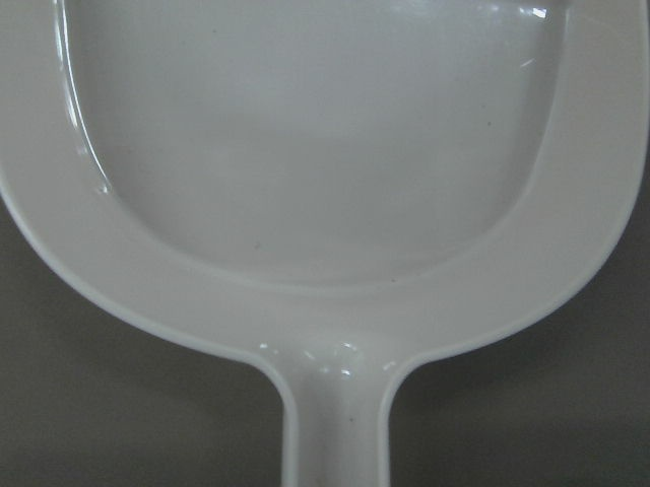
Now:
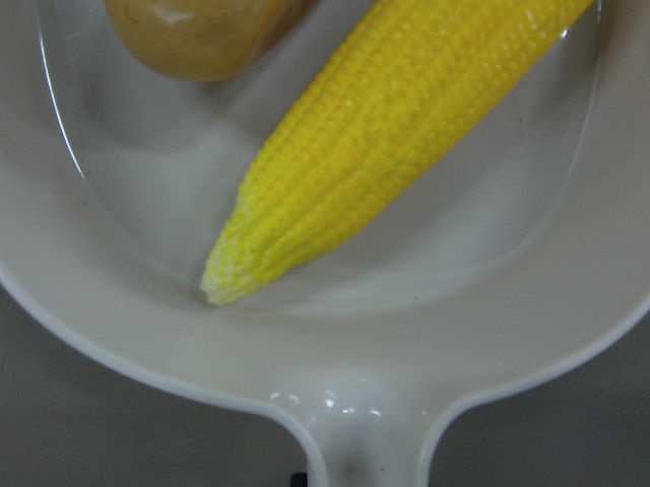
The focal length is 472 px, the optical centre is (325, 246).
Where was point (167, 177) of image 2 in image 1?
out of view
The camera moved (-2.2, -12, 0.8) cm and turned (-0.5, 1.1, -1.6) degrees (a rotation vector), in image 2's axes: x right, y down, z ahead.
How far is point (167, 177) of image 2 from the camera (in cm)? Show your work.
Match in image 1: out of view, so can't triangulate
Estimated depth: about 17.2 cm
